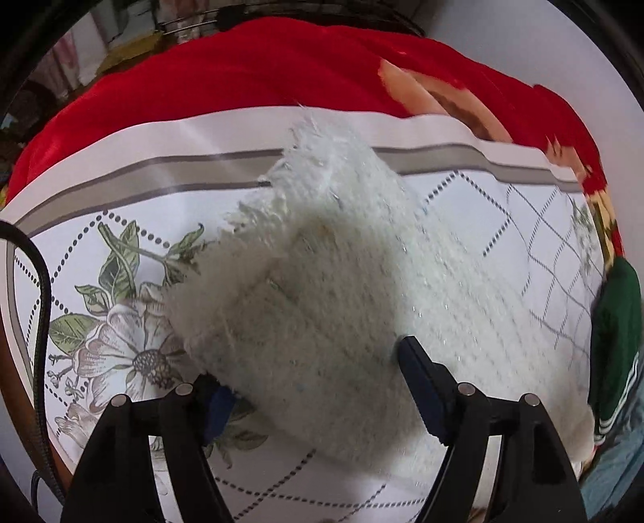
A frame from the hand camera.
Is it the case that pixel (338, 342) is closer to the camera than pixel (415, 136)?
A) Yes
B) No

A

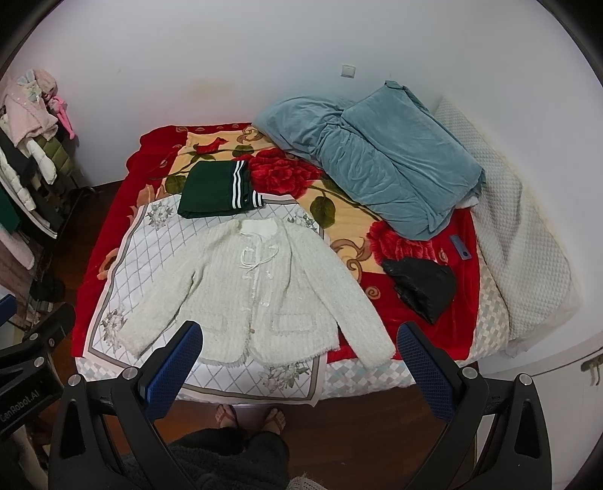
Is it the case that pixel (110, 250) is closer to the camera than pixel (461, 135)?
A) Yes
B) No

A

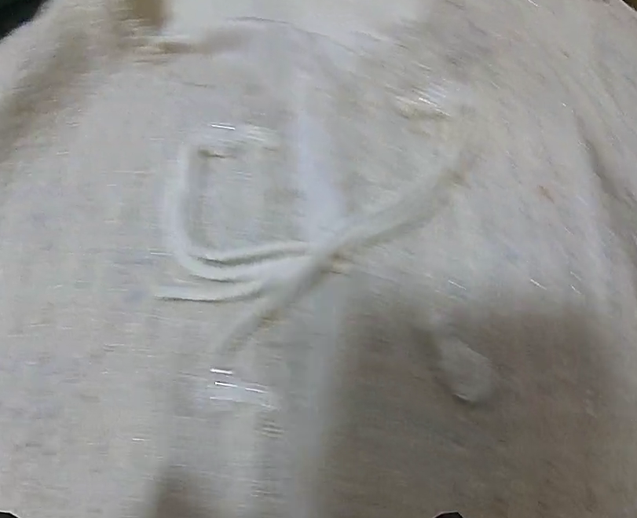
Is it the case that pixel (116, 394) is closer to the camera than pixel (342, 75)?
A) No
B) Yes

B

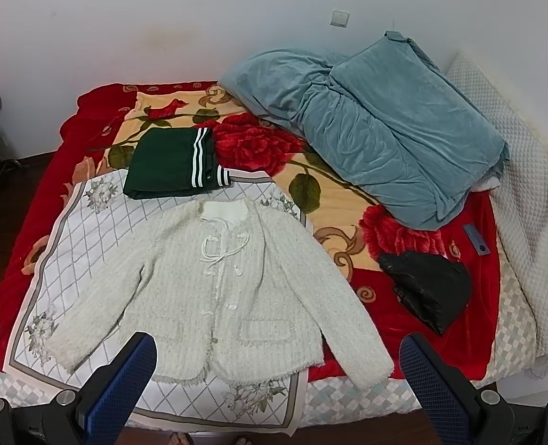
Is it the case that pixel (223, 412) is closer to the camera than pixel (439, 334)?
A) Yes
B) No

A

